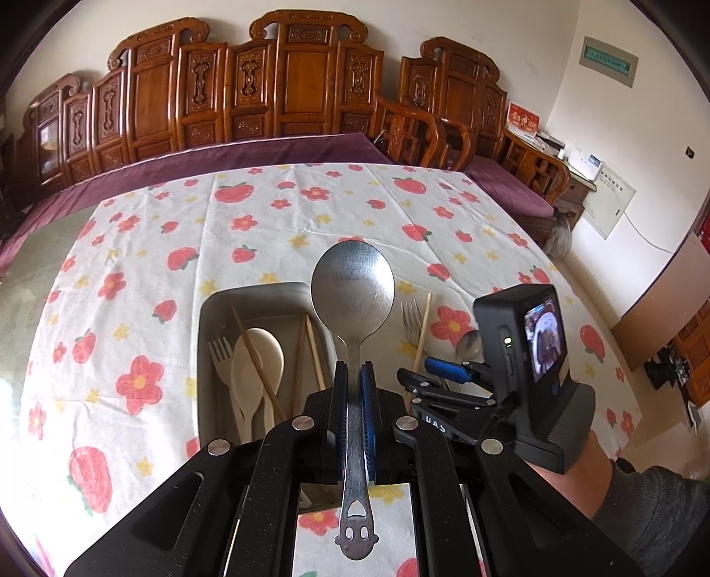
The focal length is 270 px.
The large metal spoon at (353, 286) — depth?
Approximately 139 millimetres.
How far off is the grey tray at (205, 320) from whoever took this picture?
Approximately 235 millimetres.
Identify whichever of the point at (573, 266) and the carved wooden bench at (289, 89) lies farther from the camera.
The point at (573, 266).
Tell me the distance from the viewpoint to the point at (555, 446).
Approximately 104 millimetres.
